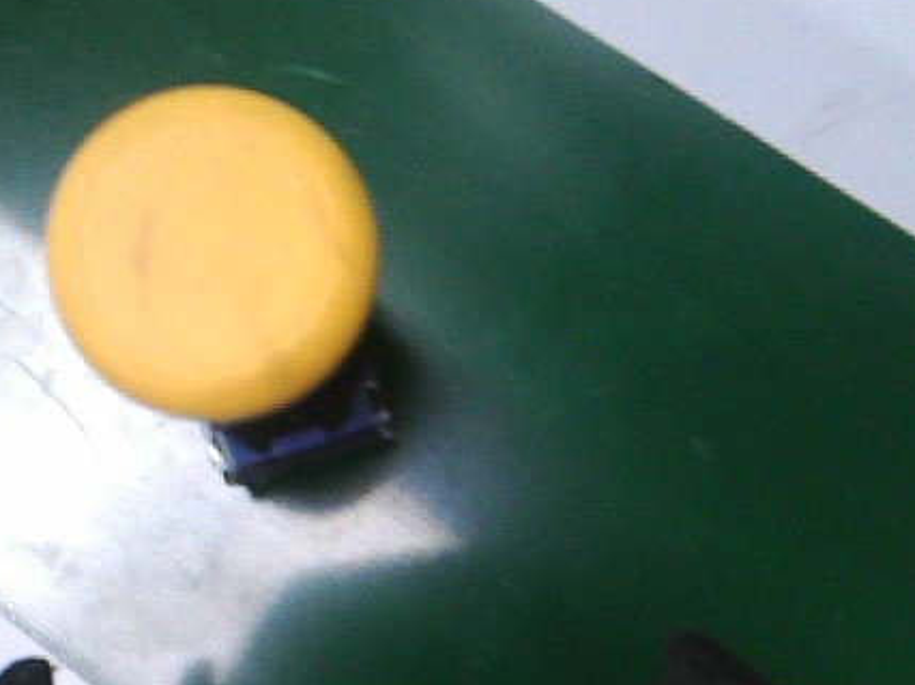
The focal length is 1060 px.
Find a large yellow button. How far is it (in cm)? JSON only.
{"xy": [213, 228], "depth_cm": 12.1}
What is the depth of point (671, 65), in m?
0.262
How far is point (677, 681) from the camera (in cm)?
10.8
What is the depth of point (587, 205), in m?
0.191
